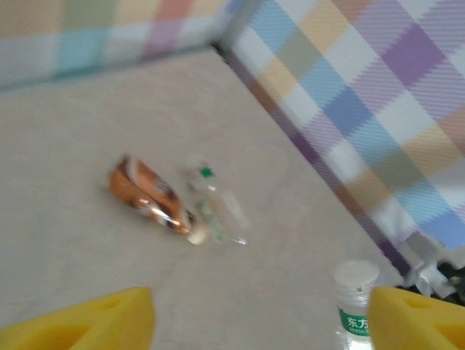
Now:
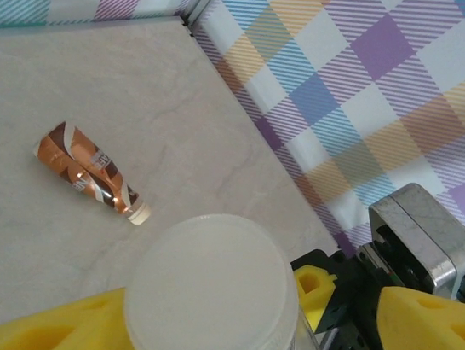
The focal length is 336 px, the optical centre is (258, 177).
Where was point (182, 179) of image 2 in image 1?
[231, 198]
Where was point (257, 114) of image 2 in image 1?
[293, 130]
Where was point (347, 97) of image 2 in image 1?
[380, 106]
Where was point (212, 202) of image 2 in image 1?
[260, 218]
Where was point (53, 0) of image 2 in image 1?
[107, 47]
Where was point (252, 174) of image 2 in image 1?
[294, 188]
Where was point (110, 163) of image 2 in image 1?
[170, 189]
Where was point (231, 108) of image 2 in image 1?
[268, 127]
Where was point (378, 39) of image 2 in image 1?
[407, 48]
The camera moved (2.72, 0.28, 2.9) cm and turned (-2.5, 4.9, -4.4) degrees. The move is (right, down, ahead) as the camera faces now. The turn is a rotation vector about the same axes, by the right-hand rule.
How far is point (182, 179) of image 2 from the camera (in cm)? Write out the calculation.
Same point in image 1: (231, 198)
Lens distortion: small
Without the rotation = (231, 198) rotated by (2.5, -4.9, 4.4) degrees = (201, 180)
Disparity in x = 201 - 182 = 19 px
Pixels from centre = 201 - 258 = -57 px
Depth = (focal length * move right - pixels from centre * move ahead) / disparity = (336 * 2.72 - (-57) * 2.9) / 19 = (913.92 - (-165.3)) / 19 = 1079.22 / 19 = 56.8 cm
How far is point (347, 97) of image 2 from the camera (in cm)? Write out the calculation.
Same point in image 1: (380, 106)
Lens distortion: small
Without the rotation = (380, 106) rotated by (2.5, -4.9, 4.4) degrees = (355, 101)
Disparity in x = 355 - 347 = 8 px, too small to triangulate
Depth by eye ~ 69.9 cm
